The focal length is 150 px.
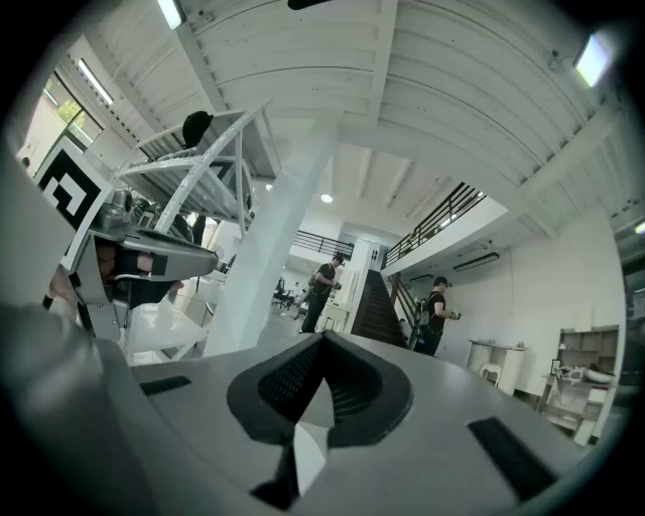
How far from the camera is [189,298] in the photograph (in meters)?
2.194

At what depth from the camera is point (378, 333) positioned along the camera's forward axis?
2.914 meters

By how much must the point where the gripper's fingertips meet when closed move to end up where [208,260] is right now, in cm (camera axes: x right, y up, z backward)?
(-11.7, 5.0, -3.3)

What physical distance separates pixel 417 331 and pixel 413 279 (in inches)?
112.05

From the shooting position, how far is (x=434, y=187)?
162.29 inches

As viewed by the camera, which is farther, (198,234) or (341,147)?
(341,147)

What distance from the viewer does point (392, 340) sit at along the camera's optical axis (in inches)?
109.93

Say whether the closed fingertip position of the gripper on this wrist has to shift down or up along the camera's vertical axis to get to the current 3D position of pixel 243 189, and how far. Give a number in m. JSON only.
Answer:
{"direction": "up", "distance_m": 0.448}

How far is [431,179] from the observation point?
4.033 m

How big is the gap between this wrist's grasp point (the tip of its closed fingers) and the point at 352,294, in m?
2.805

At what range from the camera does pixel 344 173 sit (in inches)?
200.94

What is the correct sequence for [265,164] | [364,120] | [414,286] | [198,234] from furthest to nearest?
1. [414,286]
2. [198,234]
3. [364,120]
4. [265,164]

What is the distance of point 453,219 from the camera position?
242.2 cm

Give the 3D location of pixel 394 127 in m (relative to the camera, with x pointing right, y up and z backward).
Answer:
(0.701, 1.288, -1.151)

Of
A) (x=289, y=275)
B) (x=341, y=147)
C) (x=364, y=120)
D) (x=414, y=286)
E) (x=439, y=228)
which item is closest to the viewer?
(x=364, y=120)

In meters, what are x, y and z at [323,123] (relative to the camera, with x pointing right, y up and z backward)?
(-0.006, 1.231, -1.129)

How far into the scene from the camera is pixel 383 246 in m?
6.118

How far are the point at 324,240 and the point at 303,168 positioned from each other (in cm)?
506.7

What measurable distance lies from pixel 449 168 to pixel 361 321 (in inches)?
98.14

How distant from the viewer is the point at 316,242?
19.900 ft

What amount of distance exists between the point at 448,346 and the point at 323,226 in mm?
5724

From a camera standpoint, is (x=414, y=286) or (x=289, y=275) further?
(x=289, y=275)

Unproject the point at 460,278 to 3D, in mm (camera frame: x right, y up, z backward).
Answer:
(3329, -518, -2962)

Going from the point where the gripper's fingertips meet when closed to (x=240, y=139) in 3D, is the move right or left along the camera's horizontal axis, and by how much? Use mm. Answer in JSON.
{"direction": "left", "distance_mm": 389}

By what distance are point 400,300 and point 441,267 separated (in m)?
1.508

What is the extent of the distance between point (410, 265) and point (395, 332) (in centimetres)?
171.3

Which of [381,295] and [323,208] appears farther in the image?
[323,208]
